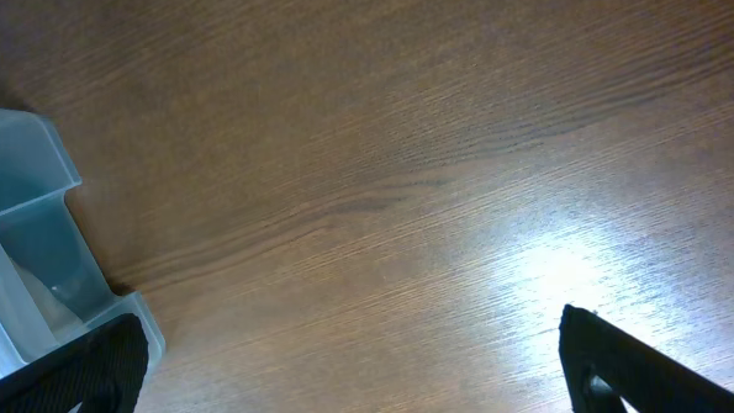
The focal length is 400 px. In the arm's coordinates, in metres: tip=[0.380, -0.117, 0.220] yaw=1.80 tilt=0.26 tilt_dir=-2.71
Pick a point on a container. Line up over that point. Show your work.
Container: pixel (31, 319)
Going straight down, the gripper lands at: (352, 183)
Gap right in the image ≈ -0.187 m
Gap up in the image ≈ -0.066 m
Image right, in the arm's axes = (cos(yaw), sin(yaw)) = (cos(1.80), sin(1.80)) = (-0.227, 0.974)
Image up, in the arm's axes = (-sin(yaw), cos(yaw)) = (-0.974, -0.227)
Move = gap right × image right + gap up × image up = -0.187 × (-0.227, 0.974) + (-0.066) × (-0.974, -0.227) = (0.107, -0.167) m
Target = tip + move = (0.380, -0.117) + (0.107, -0.167) = (0.487, -0.284) m
Distance to move = √(0.107² + (-0.167)²) = 0.198 m
Lined up before the move (within 0.02 m)? 0.198 ≥ 0.02, so no
